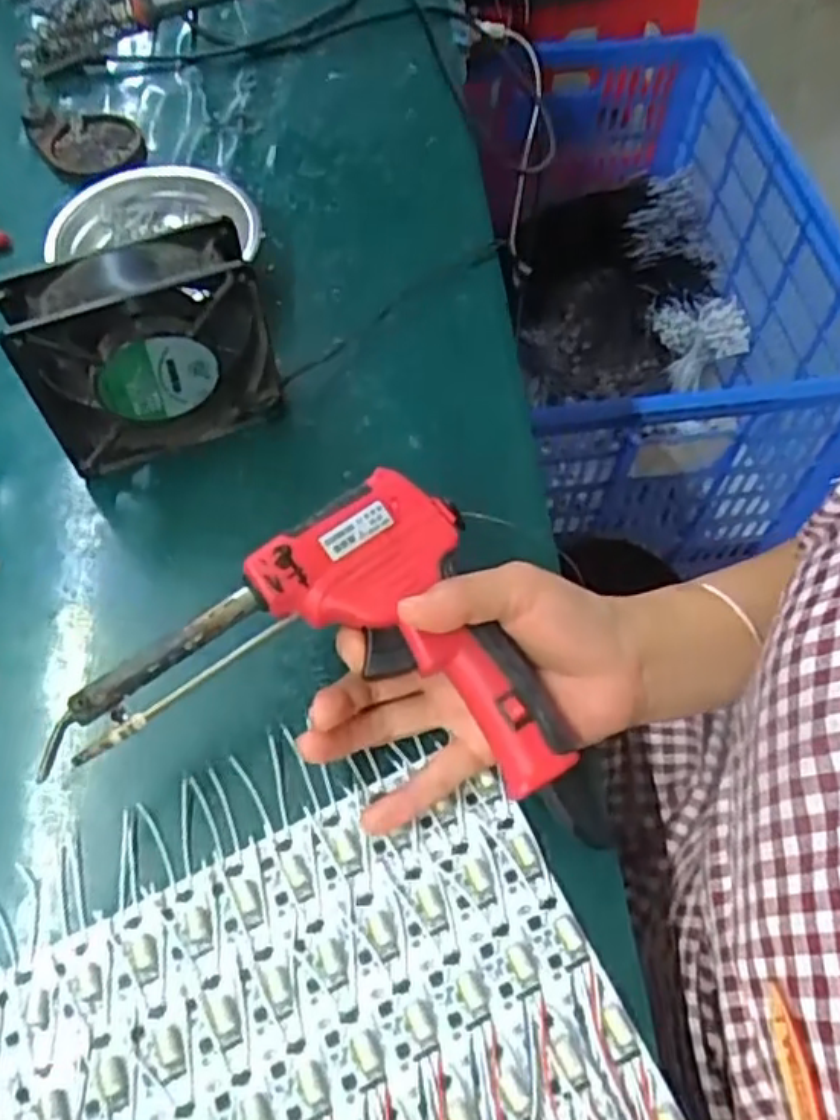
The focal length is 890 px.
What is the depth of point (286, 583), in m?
0.358
